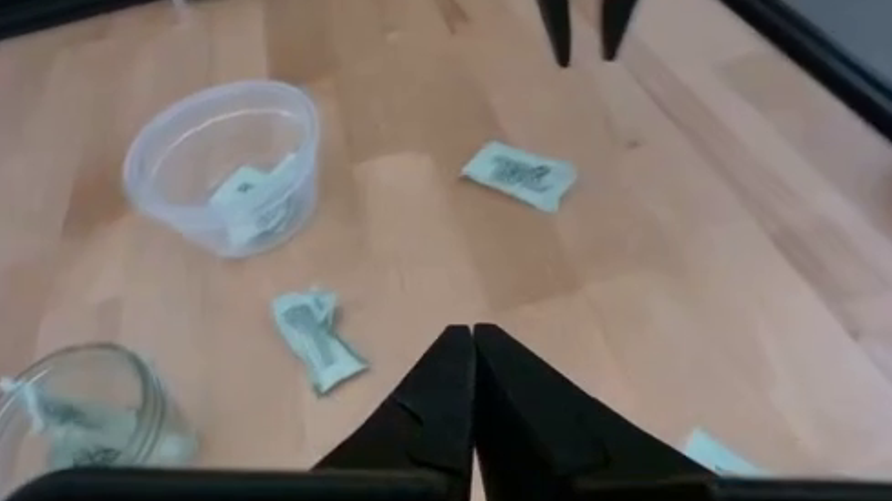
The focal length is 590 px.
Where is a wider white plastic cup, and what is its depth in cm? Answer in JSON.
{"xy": [221, 155], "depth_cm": 35.5}
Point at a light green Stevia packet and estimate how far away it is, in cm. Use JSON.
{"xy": [529, 177], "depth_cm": 32.9}
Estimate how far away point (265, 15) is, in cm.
49.9
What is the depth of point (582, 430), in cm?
6.6
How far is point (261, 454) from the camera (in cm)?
25.1
